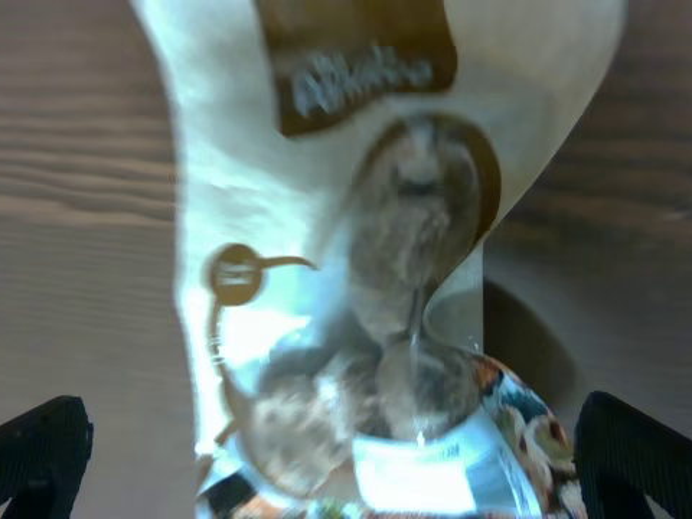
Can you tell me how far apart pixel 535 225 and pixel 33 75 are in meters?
0.218

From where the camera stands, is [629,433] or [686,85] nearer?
[629,433]

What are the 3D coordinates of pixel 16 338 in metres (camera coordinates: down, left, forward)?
(0.038, 0.157, 0.209)

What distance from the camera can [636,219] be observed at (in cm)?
17.3

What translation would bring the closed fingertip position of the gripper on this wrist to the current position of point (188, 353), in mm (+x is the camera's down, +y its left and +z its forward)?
(7, 60, 104)

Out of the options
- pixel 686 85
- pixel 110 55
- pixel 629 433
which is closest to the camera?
pixel 629 433

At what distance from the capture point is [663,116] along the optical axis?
0.551 feet

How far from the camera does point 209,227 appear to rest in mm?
182

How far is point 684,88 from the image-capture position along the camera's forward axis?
6.55 inches

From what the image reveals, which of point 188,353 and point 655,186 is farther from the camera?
point 188,353

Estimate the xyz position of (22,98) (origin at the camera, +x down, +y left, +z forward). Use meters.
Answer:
(-0.072, 0.144, 0.196)

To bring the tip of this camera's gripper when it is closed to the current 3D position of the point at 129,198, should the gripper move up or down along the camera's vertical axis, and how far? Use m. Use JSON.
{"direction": "up", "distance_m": 0.061}

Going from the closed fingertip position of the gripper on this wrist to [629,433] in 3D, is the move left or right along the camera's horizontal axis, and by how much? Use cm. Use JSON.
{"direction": "right", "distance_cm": 5.4}

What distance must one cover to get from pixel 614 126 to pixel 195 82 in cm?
15.5

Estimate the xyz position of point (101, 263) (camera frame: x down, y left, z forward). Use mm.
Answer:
(2, 109, 200)

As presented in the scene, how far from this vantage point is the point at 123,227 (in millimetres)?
197

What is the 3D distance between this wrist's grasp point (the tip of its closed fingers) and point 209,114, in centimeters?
13.3

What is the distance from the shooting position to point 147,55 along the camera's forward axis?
18.7 centimetres

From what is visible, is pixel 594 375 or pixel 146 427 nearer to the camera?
pixel 594 375

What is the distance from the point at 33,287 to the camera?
0.673 feet

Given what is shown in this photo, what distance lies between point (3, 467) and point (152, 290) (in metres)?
0.134

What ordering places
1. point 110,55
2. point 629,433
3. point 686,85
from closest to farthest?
point 629,433 → point 686,85 → point 110,55

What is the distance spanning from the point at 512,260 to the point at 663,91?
75 millimetres

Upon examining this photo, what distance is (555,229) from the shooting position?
17.6cm

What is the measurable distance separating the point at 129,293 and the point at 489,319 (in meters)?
0.151

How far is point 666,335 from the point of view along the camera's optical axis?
176mm

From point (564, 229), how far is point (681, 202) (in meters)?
0.038
